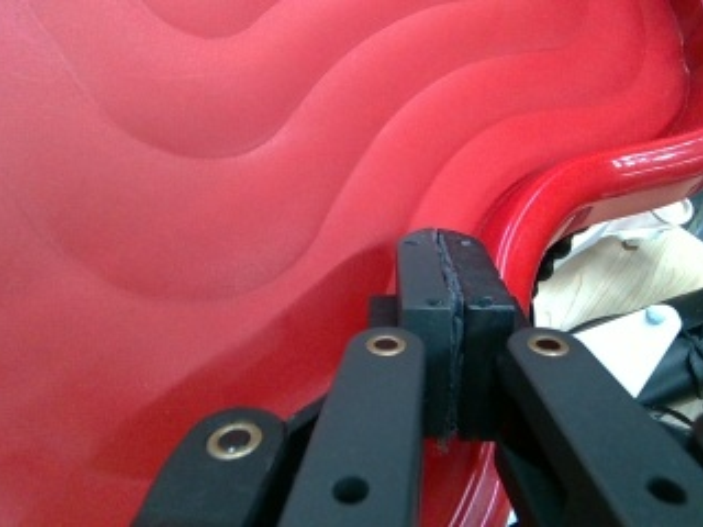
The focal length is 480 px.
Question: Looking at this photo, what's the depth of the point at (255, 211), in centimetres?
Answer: Roughly 12.0 cm from the viewpoint.

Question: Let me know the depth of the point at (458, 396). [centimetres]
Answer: Somewhere near 8.5 cm.

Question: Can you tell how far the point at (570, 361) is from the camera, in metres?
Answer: I'd estimate 0.067 m.

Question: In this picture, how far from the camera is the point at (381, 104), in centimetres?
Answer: Estimated at 13.3 cm.

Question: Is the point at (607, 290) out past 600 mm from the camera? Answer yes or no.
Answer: no

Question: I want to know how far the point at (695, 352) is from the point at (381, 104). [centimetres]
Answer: Around 36.9 cm.

